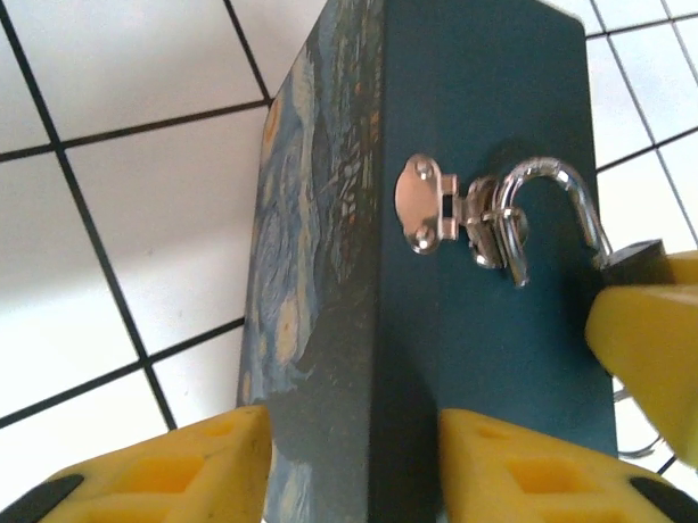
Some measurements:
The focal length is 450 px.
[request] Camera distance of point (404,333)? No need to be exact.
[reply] ~0.09 m
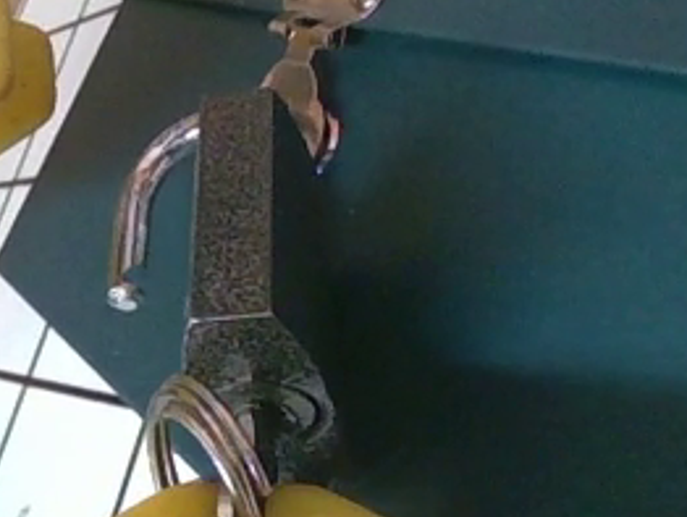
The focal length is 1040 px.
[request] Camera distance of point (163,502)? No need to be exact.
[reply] ~0.09 m
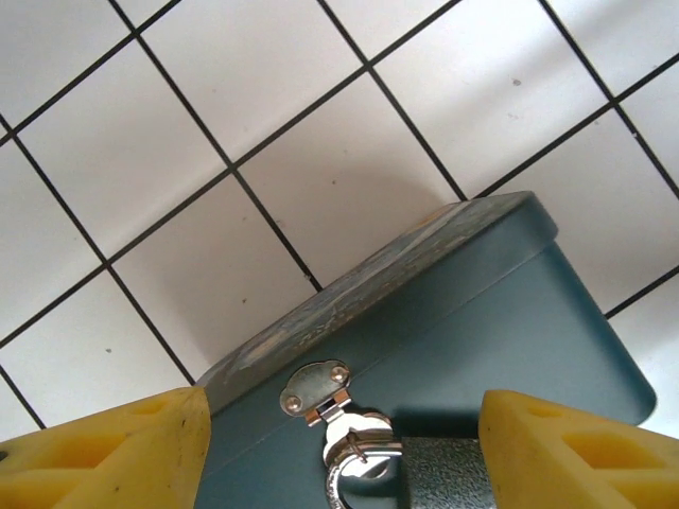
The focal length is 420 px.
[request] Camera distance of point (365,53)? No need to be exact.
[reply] ~0.24 m
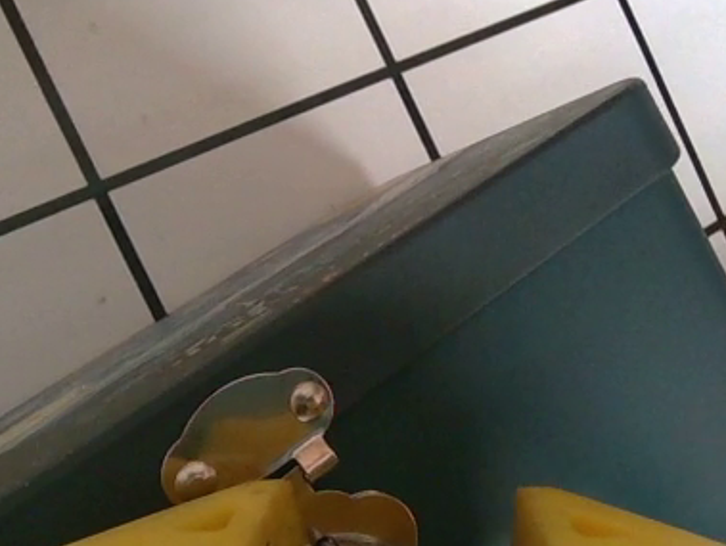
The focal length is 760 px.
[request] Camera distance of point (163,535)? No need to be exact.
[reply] ~0.08 m
